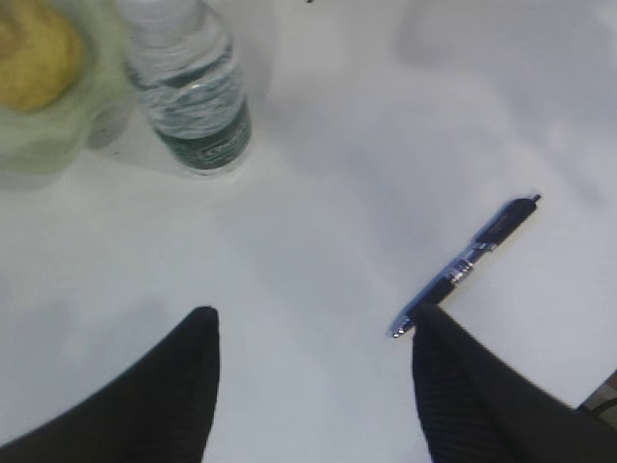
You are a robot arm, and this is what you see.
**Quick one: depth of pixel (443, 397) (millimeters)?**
That's 97 mm.

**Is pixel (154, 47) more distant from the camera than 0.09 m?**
Yep.

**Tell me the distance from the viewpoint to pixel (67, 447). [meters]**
Pixel (67, 447) sits about 0.064 m away.

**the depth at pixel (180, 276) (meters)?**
0.325 m from the camera.

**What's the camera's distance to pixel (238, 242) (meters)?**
The depth is 0.331 m.

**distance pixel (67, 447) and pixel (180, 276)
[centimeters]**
Close to 26.7 cm.

